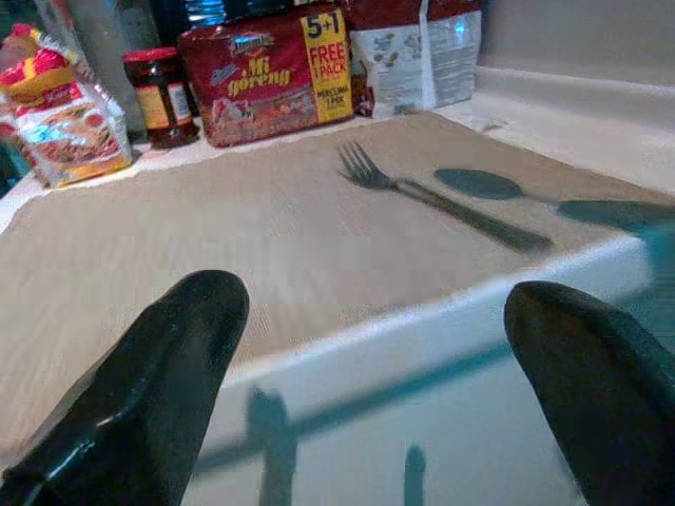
I need to know which is nearer the camera, the red noodle pack at (275, 69) or the fork at (422, 190). Use a full sentence. Of the two, the red noodle pack at (275, 69) and the fork at (422, 190), the one nearest the camera is the fork.
I need to know: is the beige woven placemat at (212, 233) nearer the camera than the spot at (596, 341) is? Return a boolean. False
Please compute the straight-line distance between the red noodle pack at (275, 69) and the spot at (477, 294). No need to be exact. Use a full sentence. Going straight from the red noodle pack at (275, 69) to the spot at (477, 294) covers 14 in.
